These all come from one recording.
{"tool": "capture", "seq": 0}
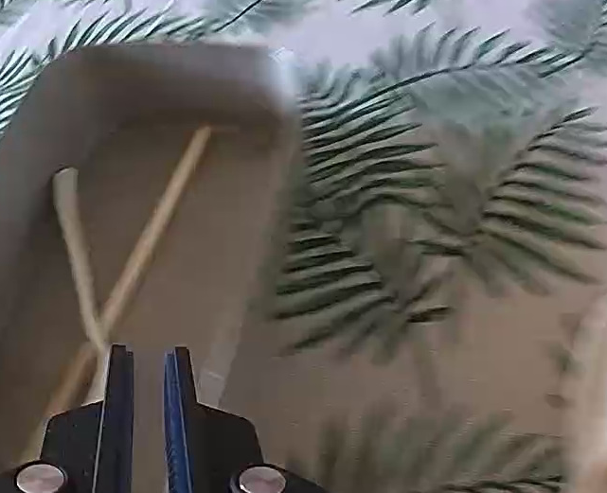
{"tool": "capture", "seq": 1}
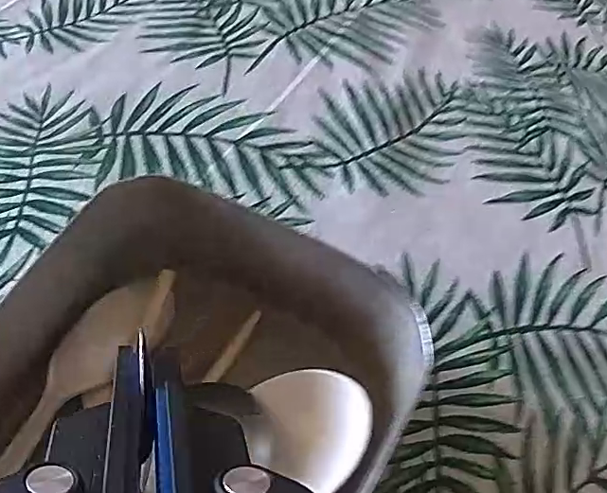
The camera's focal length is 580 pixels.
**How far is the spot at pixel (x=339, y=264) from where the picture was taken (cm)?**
19 centimetres

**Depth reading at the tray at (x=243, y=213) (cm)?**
19 centimetres

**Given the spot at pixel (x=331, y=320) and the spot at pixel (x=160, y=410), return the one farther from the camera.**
the spot at pixel (x=331, y=320)

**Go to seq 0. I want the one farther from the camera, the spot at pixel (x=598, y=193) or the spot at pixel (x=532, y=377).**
the spot at pixel (x=598, y=193)

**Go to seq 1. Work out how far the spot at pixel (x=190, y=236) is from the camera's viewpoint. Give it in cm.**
21 centimetres

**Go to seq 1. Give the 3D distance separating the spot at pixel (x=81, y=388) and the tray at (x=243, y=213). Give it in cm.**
8 centimetres

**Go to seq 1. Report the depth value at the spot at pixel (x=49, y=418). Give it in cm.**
18 centimetres

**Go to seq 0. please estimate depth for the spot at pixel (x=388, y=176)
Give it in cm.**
26 centimetres

